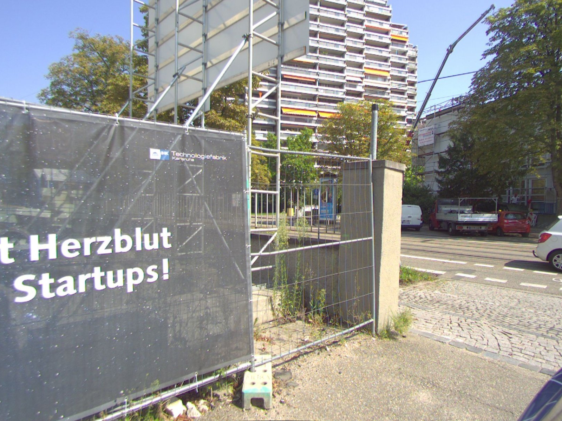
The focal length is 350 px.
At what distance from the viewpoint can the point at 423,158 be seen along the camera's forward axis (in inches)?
1627

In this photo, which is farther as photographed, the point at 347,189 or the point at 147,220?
the point at 347,189

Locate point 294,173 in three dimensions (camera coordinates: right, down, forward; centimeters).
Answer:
(199, -512, 4928)

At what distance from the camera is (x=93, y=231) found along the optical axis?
83.3 inches

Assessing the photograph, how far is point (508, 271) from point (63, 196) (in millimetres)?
10027

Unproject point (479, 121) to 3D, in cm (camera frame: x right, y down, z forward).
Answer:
(1138, -490, 1989)

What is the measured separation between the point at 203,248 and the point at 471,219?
58.3 ft

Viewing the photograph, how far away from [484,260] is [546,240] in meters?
1.69

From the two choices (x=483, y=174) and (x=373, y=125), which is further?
(x=483, y=174)

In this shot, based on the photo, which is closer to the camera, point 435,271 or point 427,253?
point 435,271

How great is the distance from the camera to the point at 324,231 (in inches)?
193

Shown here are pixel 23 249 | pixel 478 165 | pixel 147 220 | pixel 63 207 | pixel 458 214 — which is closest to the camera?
pixel 23 249

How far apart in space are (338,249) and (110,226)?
298cm

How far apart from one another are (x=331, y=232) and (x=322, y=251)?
0.29 metres

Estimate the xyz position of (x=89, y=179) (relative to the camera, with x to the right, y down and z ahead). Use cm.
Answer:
(-117, -18, 212)

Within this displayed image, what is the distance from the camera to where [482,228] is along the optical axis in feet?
64.7

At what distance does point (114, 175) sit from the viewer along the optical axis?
2217mm

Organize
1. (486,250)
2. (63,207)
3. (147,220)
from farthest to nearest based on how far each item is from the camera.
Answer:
(486,250) > (147,220) > (63,207)

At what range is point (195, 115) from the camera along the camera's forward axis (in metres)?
3.96

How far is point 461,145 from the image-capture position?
25370 millimetres

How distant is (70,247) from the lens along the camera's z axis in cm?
204

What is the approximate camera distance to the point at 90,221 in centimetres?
212

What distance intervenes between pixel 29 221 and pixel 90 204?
32 cm
